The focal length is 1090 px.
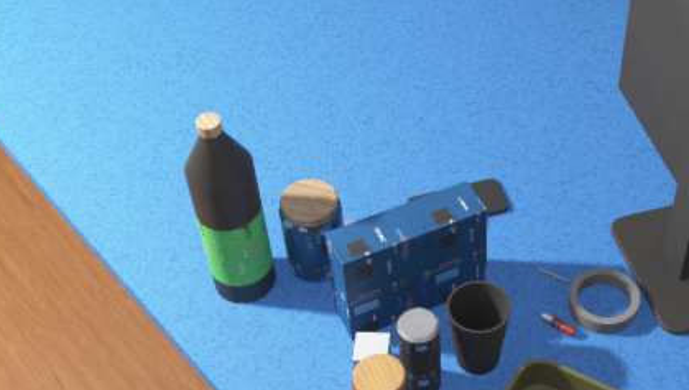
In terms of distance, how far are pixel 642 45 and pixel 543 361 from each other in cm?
47.7

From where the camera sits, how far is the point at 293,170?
67.96 inches

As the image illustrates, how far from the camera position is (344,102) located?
1824 millimetres

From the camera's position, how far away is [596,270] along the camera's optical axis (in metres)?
1.510

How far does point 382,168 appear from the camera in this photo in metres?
1.713

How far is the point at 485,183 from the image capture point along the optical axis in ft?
5.455

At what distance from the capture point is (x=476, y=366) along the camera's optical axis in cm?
141.9

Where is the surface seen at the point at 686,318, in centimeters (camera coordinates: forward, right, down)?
(145.9, 46.7, 16.9)

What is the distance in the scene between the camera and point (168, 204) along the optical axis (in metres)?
1.697

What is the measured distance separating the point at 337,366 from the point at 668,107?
0.574 m

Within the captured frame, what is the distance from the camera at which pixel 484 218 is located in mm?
1426

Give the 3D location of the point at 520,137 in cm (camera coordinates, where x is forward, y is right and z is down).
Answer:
(173.7, 28.2, -9.2)

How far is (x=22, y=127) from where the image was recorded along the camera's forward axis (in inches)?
72.53

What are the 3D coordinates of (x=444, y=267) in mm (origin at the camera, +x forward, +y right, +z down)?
(1465, 135, 98)
